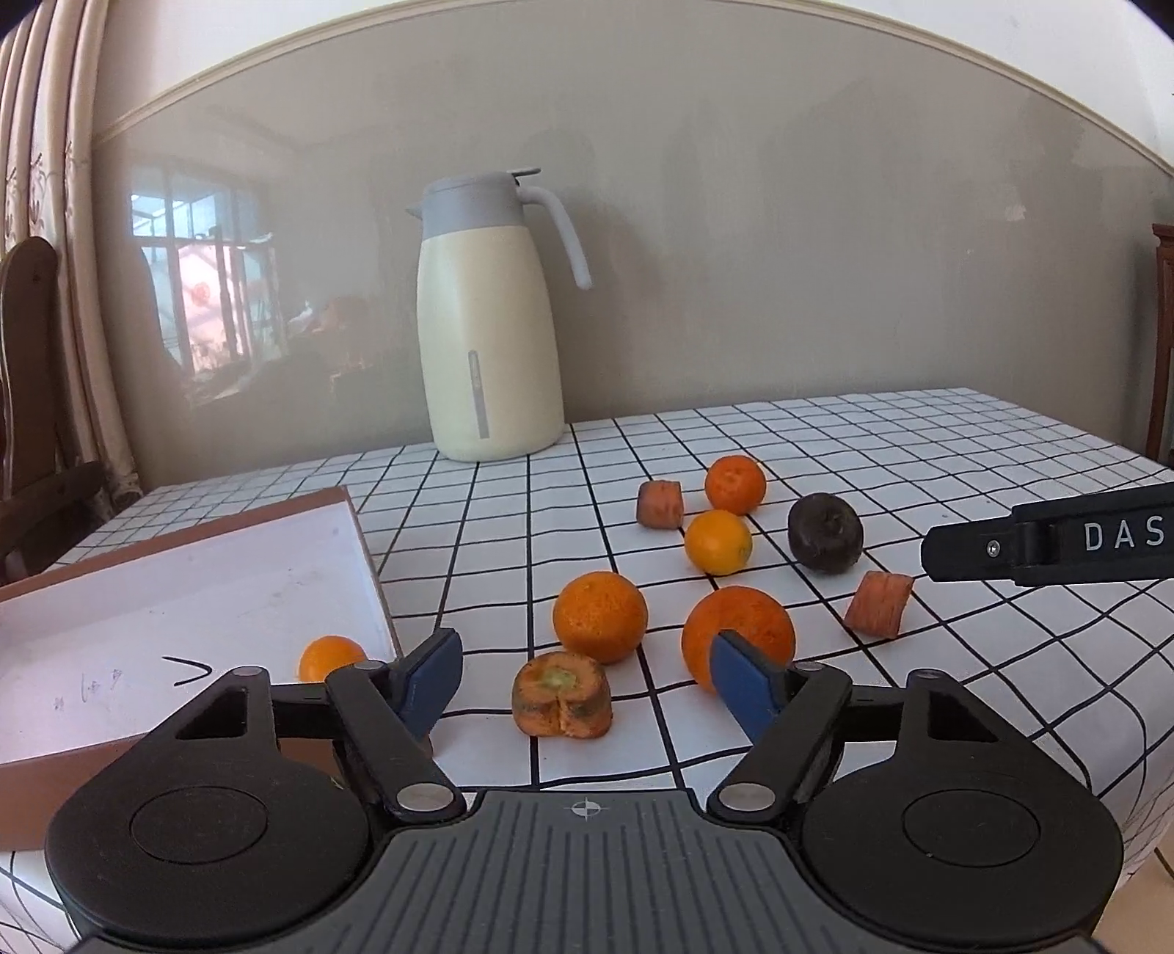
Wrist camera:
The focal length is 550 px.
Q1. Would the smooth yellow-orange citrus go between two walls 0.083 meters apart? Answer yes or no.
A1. yes

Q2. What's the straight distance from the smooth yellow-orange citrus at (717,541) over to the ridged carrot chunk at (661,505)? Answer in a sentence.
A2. Measured point to point, the smooth yellow-orange citrus and the ridged carrot chunk are 0.064 meters apart.

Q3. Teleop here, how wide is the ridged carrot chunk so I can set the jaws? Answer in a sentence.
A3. The ridged carrot chunk is roughly 0.029 meters across.

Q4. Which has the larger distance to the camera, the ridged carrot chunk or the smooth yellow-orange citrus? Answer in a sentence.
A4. Comparing how far the ridged carrot chunk and the smooth yellow-orange citrus are from the camera, the farther is the ridged carrot chunk.

